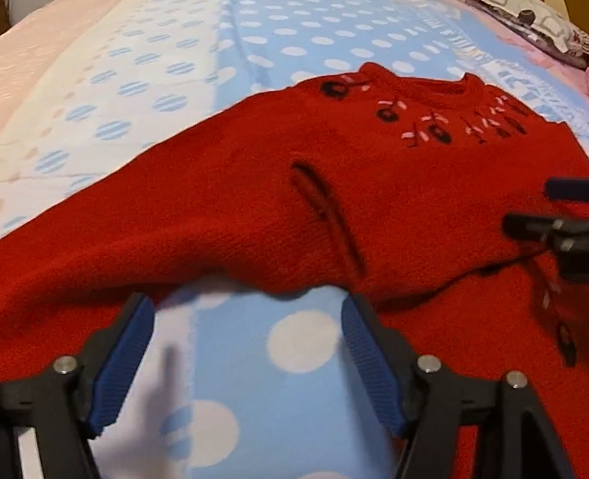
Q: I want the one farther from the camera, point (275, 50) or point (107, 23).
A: That's point (107, 23).
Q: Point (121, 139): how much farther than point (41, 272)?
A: 3.8 inches more distance.
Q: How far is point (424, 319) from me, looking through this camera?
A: Approximately 5.6 inches.
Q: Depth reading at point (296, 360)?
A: About 5.2 inches from the camera.
